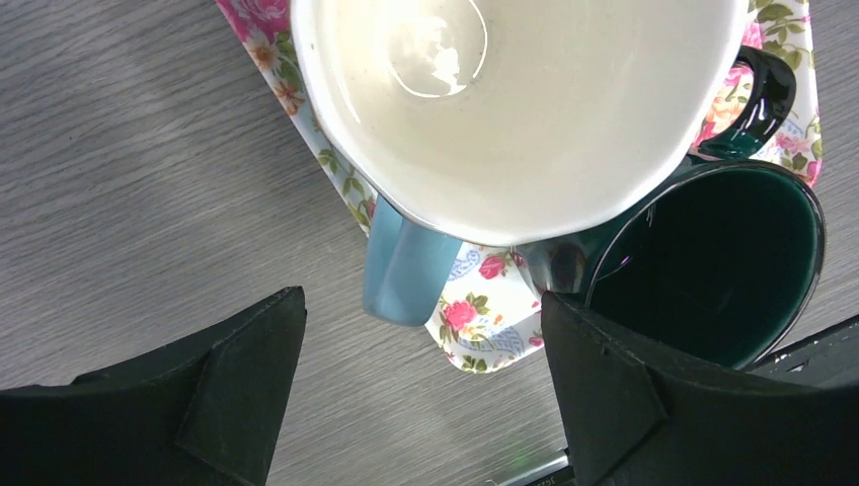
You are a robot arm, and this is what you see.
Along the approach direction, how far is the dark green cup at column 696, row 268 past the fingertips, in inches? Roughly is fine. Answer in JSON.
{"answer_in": 1}
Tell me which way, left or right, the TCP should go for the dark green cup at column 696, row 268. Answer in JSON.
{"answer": "right"}
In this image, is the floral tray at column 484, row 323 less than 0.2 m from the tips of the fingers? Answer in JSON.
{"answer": true}
